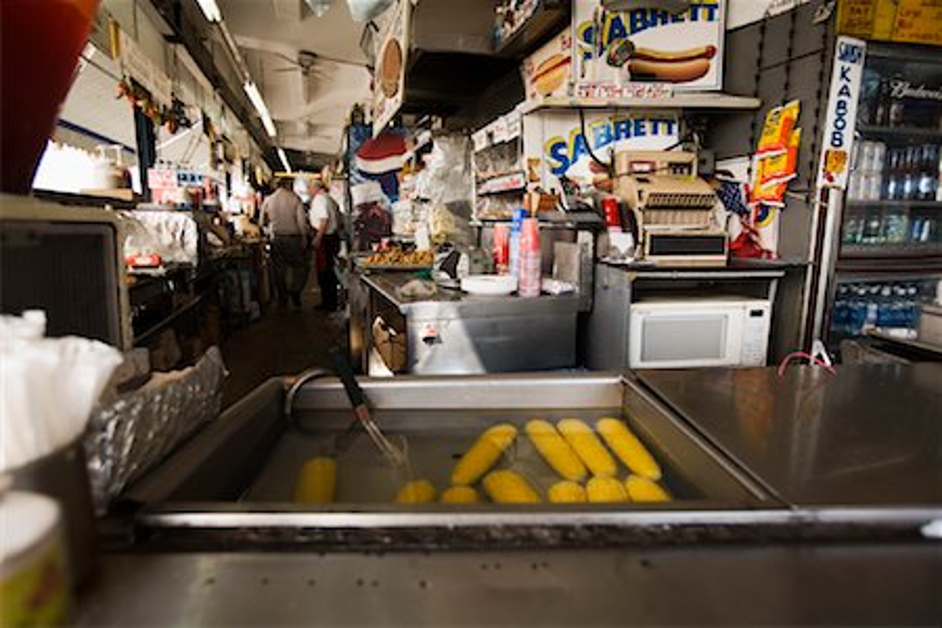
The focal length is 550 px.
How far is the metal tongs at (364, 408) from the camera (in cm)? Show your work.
Edges: (331, 349), (406, 479)
Actual size ≈ 33.4 cm
Size in the image = √((406 - 331)² + (479 - 349)²) = 150 px
Depth = focal length · actual size / size in the image = 550 · 33.4 / 150 = 122.5 cm
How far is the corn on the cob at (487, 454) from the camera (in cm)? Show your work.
Edges: (510, 424), (455, 485)
Actual size ≈ 17.2 cm
Size in the image = √((510 - 455)² + (485 - 424)²) = 82 px
Depth = focal length · actual size / size in the image = 550 · 17.2 / 82 = 115.4 cm
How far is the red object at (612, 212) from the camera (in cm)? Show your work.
Edges: (609, 195), (612, 229)
Actual size ≈ 17.4 cm
Size in the image = √((612 - 609)² + (229 - 195)²) = 34 px
Depth = focal length · actual size / size in the image = 550 · 17.4 / 34 = 281.5 cm
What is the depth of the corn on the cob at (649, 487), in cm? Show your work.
Edges: (625, 488), (664, 489)
Actual size ≈ 7.3 cm
Size in the image = √((664 - 625)² + (489 - 488)²) = 39 px
Depth = focal length · actual size / size in the image = 550 · 7.3 / 39 = 102.9 cm
